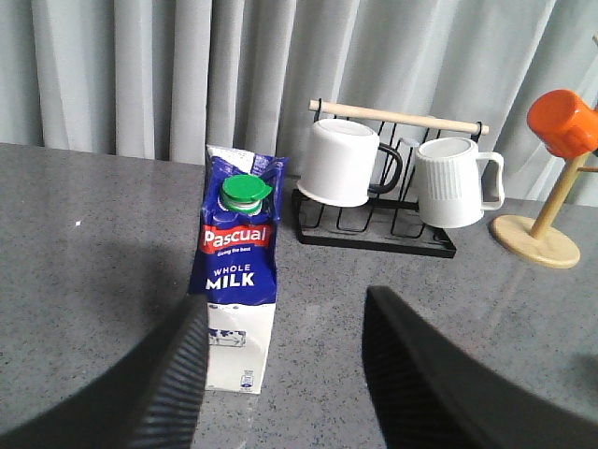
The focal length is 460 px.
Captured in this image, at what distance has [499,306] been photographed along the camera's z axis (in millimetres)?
580

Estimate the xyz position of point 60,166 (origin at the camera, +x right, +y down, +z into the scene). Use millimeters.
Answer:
(-352, -54, 679)

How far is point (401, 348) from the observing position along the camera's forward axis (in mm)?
89

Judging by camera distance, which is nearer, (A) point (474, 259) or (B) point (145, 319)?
(B) point (145, 319)

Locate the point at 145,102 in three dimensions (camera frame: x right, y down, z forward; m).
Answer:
(-0.236, -0.155, 0.704)

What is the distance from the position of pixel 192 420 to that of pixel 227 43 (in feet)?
2.097

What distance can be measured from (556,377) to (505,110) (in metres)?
0.472

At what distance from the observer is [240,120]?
29.90 inches

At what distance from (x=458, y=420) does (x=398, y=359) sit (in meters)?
0.024

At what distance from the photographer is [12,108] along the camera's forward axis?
2.328ft

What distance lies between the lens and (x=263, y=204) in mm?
328

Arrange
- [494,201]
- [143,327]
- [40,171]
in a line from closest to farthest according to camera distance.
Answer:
[143,327], [494,201], [40,171]

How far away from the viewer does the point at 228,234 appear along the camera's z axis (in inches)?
12.62

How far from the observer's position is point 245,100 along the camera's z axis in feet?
2.439

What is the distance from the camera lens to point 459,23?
749mm

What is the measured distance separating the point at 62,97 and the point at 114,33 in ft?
0.401

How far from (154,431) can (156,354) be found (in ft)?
0.053

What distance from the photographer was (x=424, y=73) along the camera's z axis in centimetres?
76.7

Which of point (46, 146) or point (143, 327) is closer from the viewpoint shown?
point (143, 327)

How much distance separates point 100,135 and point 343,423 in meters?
0.587

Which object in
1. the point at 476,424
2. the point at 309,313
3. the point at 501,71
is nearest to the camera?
the point at 476,424

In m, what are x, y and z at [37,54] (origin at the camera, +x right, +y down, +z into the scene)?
(-0.369, -0.210, 0.651)

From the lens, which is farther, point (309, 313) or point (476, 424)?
point (309, 313)
